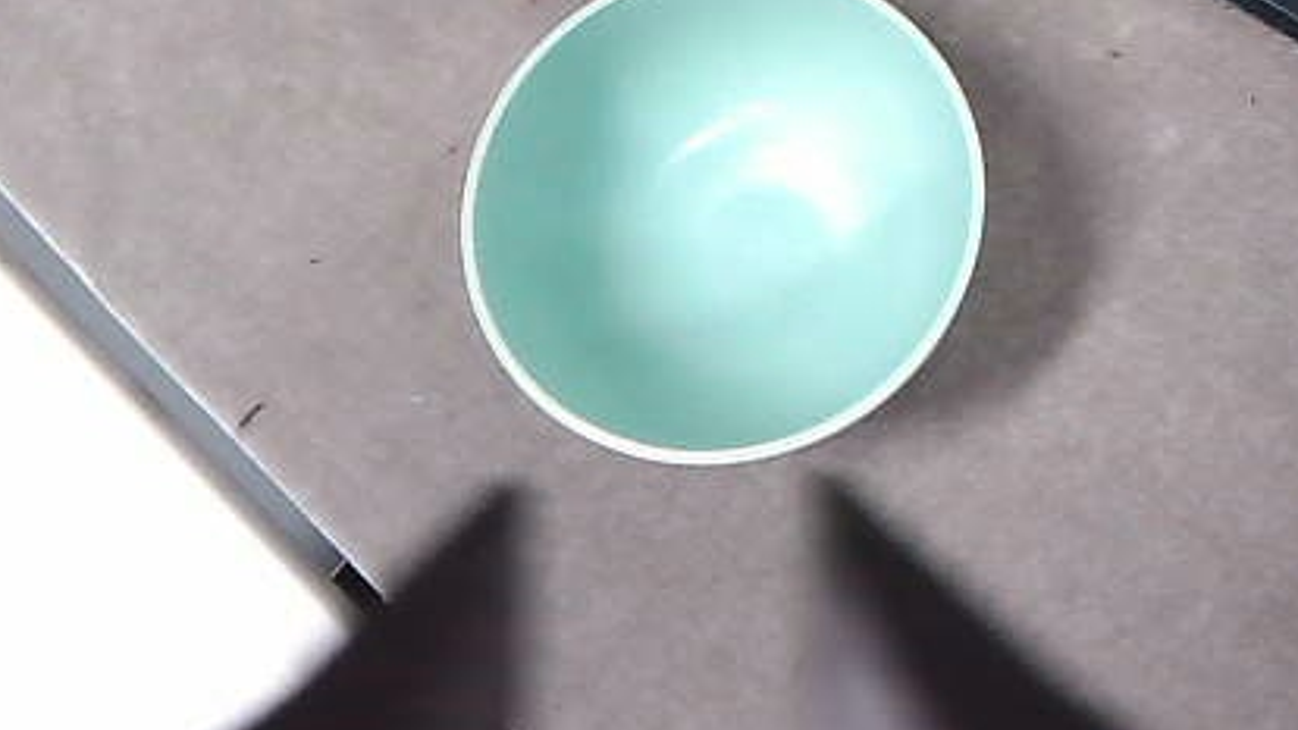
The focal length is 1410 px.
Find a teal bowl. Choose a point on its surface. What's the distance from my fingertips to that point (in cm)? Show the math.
Where the fingertips would meet: pixel (672, 522), depth ≈ 12.3 cm
Teal bowl: pixel (722, 202), depth ≈ 37.5 cm
Forward = object depth − fingertip depth = 37.5 − 12.3 = 25.2 cm
Right of the fingertips ≈ 1.5 cm
Down from the fingertips ≈ -2.5 cm
Distance = √(forward² + right² + down²) = √(25.2² + 1.5² + (-2.5)²) = 25.4 cm
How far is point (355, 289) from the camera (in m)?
0.39
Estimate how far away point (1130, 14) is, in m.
0.36
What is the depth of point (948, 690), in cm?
8.5
